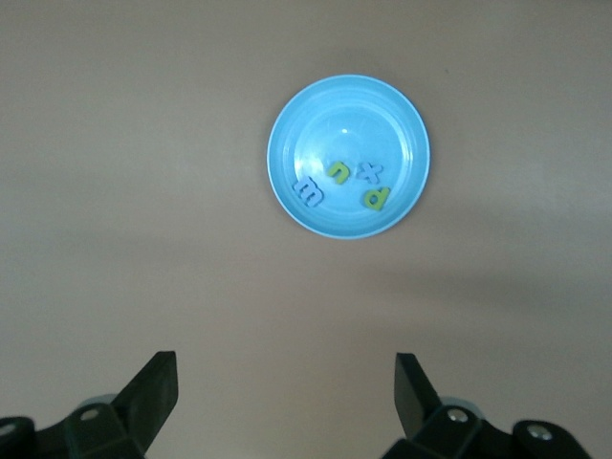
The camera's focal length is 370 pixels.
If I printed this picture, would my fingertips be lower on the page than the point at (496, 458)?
No.
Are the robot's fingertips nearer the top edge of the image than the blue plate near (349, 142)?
No.
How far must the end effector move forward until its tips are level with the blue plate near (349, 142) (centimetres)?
Something like 32 centimetres.
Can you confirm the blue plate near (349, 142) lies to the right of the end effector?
Yes
